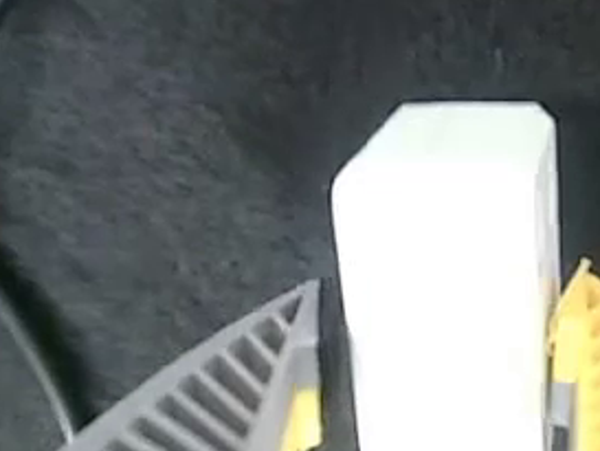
Give the depth of the spot at pixel <58, 416> relative to the camera. Report lengths in cm. Answer in JSON. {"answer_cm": 15.1}
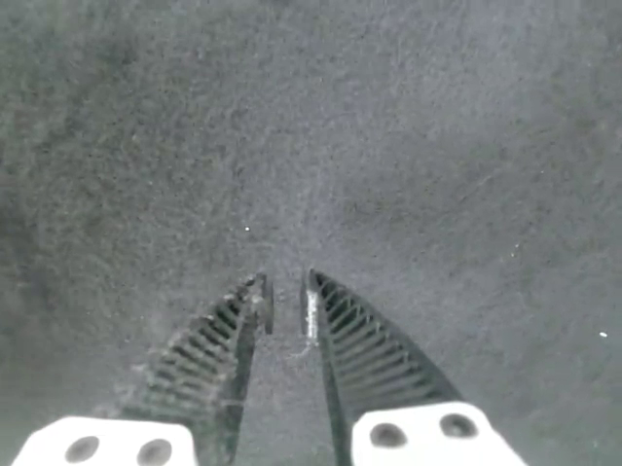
Give the depth of the spot at pixel <139, 165> relative to the camera. Report lengths in cm. Answer in JSON. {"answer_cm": 14.4}
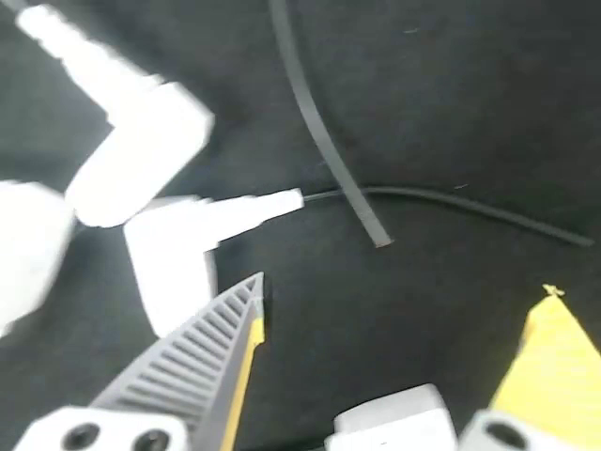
Give the depth of the spot at pixel <339, 25> relative to the camera. Report lengths in cm. Answer in JSON. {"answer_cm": 15.2}
